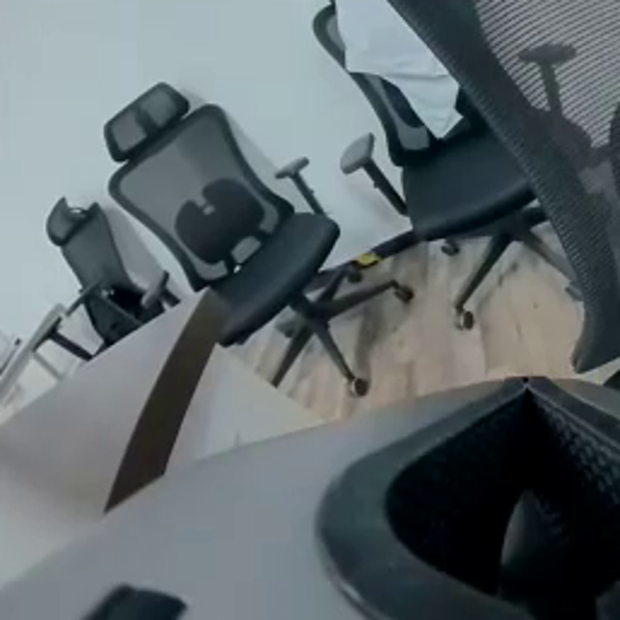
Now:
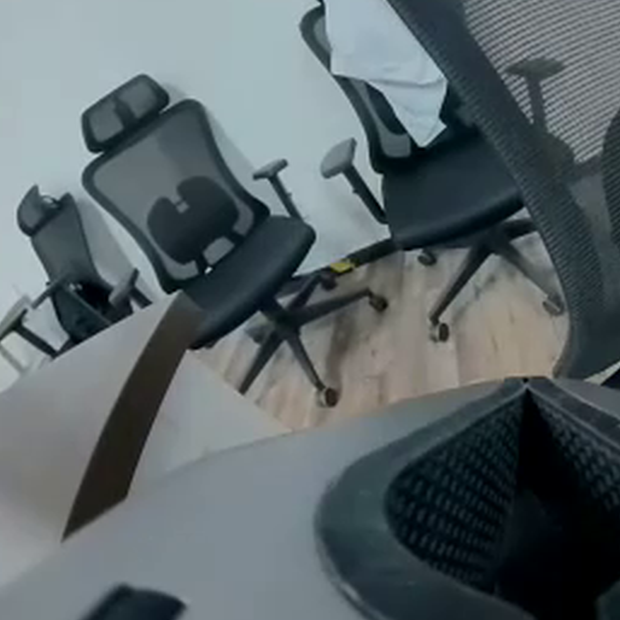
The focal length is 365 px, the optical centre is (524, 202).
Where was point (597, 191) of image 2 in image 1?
[608, 177]
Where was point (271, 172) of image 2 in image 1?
[293, 171]
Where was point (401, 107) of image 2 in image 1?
[417, 100]
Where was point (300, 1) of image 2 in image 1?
[311, 1]
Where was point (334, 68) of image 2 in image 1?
[348, 65]
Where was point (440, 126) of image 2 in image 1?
[456, 117]
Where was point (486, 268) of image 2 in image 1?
[508, 256]
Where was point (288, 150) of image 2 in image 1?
[308, 148]
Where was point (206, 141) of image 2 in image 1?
[228, 143]
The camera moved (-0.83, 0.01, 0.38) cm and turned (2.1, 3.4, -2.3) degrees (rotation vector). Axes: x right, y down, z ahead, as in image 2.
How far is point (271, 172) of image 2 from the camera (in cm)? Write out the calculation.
In image 1: (293, 171)
Lens distortion: too large to triangulate
Depth by eye ≈ 99.6 cm
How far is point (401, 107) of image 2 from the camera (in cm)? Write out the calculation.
In image 1: (417, 100)
Lens distortion: small
With the camera's turn undone = (417, 100) rotated by (-2.1, -3.4, 2.3) degrees = (398, 108)
Shift in x = 398 - 401 = -3 px, too small to triangulate
Depth by eye ≈ 109.1 cm
